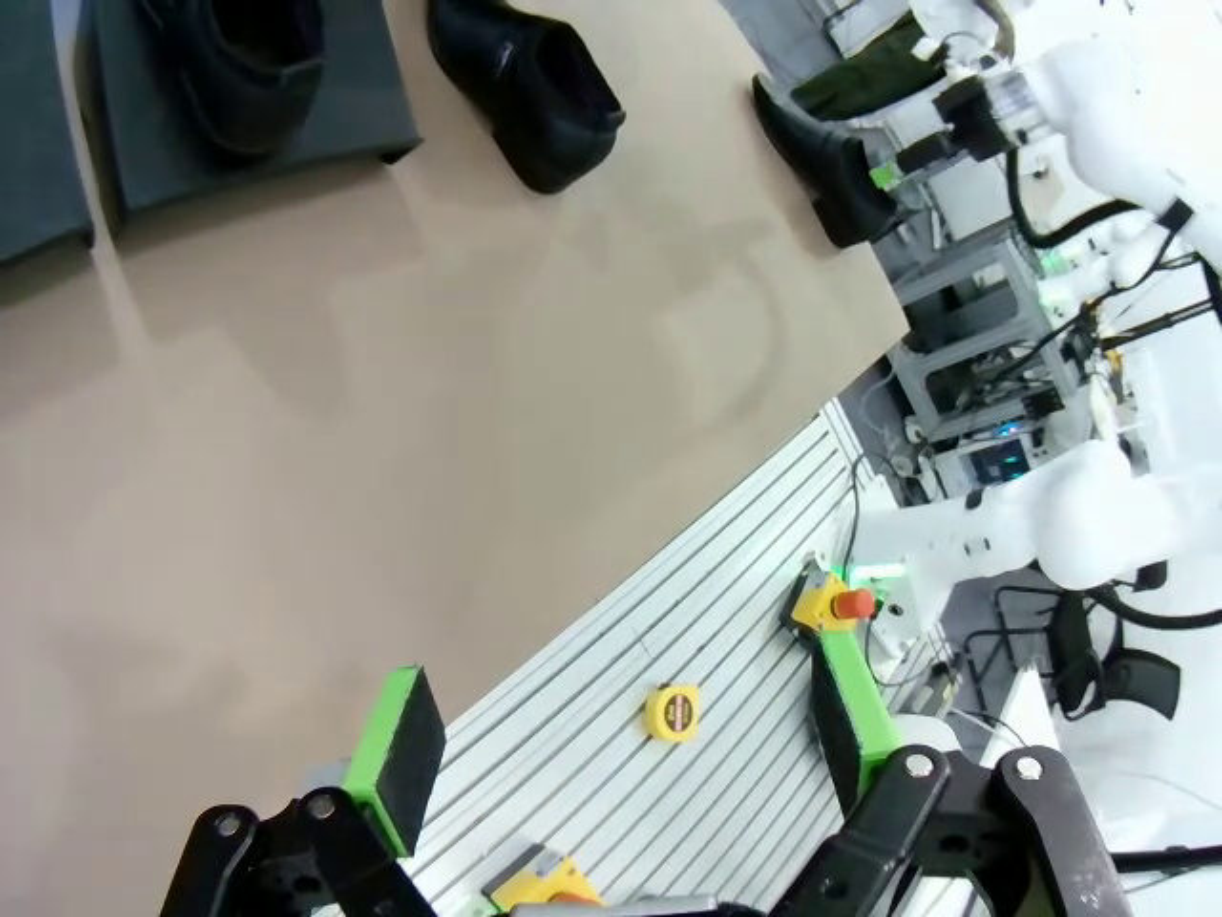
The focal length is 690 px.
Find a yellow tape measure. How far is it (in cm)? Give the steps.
Pixel: (669, 713)
Edges: (672, 684), (672, 740)
Apparent span = 740 − 684 = 56 px
Real span ≈ 5.8 cm
Distance = focal length × real span ÷ apparent span = 690 × 5.8 ÷ 56 = 71.5 cm
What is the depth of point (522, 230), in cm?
55.7
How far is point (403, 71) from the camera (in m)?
0.515
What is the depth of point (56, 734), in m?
0.273
